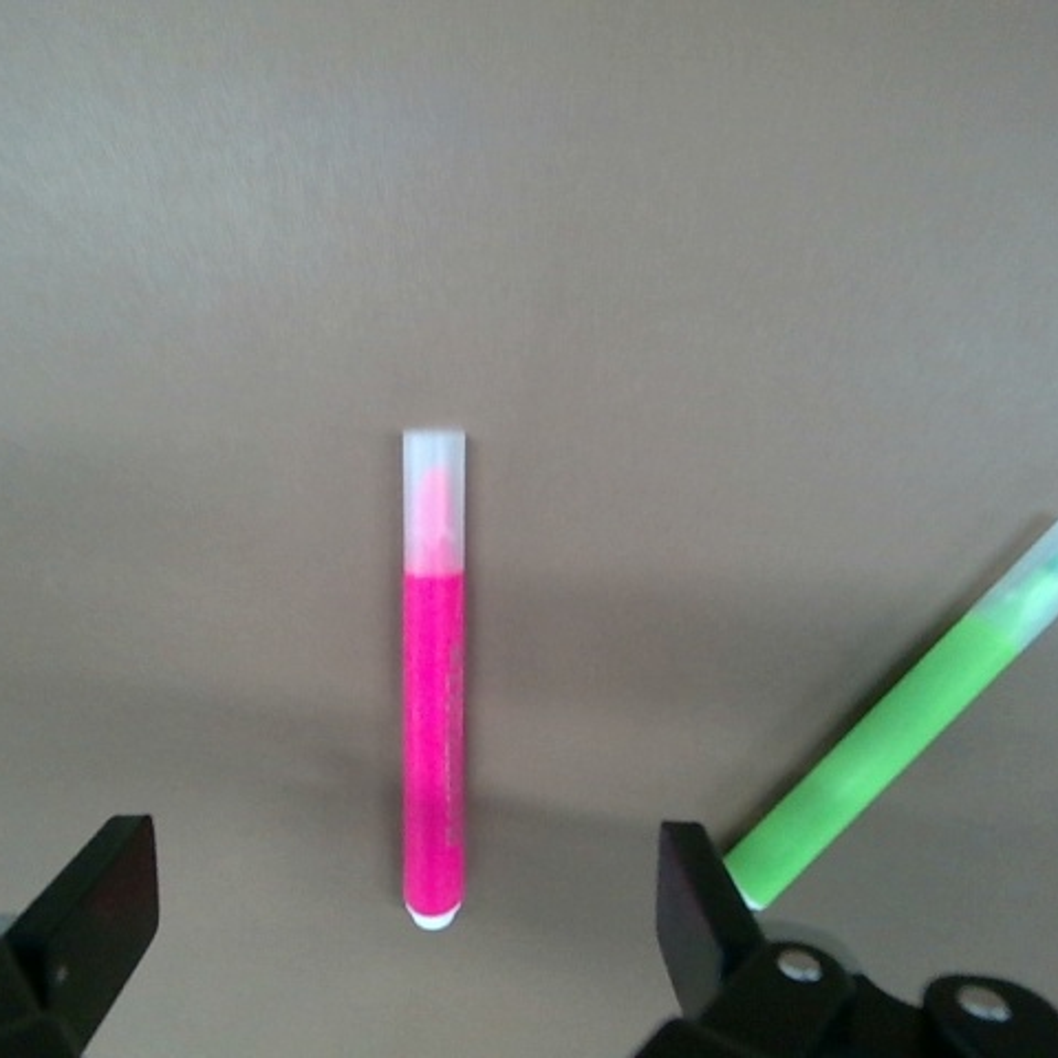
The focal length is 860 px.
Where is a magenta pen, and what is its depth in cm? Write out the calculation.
Position in the image: (435, 452)
Endpoints: (433, 430), (433, 929)
Apparent size = 929 - 430 = 499 px
Real size ≈ 13.1 cm
Depth = focal length × real size / apparent size = 860 × 13.1 / 499 = 22.6 cm
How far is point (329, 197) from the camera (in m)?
0.210
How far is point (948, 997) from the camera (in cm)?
9.8
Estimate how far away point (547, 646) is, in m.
0.225
